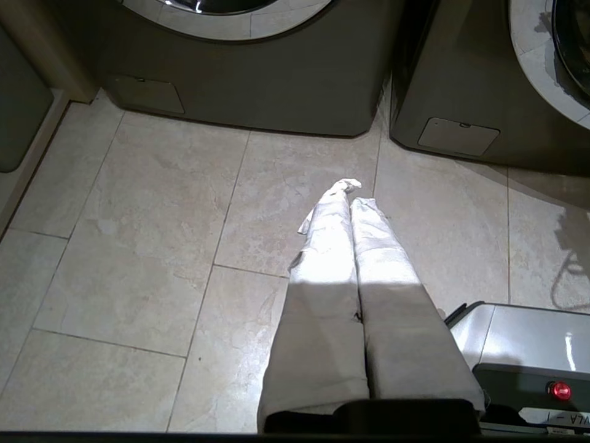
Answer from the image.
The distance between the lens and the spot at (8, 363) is 84.2 centimetres.
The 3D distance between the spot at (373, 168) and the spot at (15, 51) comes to 84.9 centimetres.
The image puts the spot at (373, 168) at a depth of 102.0 centimetres.
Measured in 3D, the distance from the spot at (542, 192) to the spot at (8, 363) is 129.1 centimetres.
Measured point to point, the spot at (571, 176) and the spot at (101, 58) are 118.3 centimetres apart.
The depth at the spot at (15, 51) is 88.1 centimetres.
